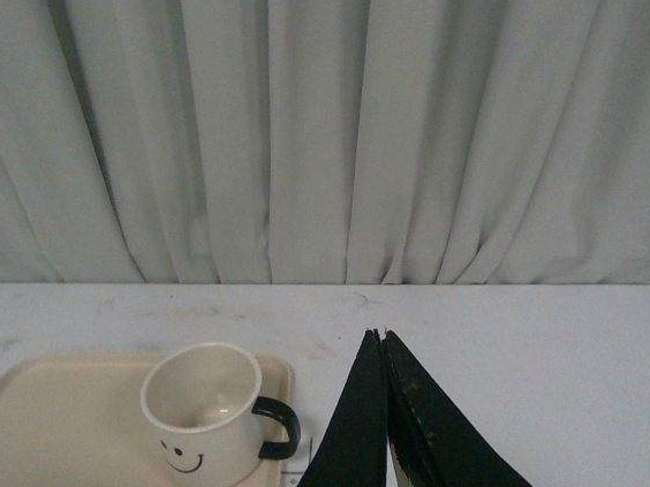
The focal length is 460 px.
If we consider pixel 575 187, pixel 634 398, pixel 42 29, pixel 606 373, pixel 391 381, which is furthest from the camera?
pixel 575 187

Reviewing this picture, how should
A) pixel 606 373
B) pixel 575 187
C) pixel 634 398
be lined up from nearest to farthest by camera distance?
pixel 634 398 < pixel 606 373 < pixel 575 187

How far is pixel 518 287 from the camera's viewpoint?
0.623 meters

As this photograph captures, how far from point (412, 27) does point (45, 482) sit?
51.4 cm

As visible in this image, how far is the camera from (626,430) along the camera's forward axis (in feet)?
1.418

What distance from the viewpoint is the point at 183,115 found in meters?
0.487

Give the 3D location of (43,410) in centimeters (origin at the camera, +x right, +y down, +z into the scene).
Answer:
(-28.3, 16.8, 45.8)

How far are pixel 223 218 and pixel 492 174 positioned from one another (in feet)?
1.035

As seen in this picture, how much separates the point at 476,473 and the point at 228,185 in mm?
490

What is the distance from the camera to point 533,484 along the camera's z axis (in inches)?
15.35

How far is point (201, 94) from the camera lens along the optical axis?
0.457 m

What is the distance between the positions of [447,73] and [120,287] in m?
0.504

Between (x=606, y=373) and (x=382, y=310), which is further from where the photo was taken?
(x=382, y=310)

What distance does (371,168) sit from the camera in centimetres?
50.1

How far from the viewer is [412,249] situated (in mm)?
585

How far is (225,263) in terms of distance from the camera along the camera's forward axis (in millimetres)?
608

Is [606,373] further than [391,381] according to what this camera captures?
Yes

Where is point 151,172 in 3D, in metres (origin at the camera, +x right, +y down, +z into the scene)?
(-0.193, -0.080, 0.508)

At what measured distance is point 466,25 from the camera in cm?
43.8

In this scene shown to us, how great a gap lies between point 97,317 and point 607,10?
651mm

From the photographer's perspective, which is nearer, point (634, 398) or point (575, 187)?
point (634, 398)

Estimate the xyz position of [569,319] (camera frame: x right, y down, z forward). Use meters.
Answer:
(0.303, 0.094, 0.565)

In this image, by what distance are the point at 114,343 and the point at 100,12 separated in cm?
36.0
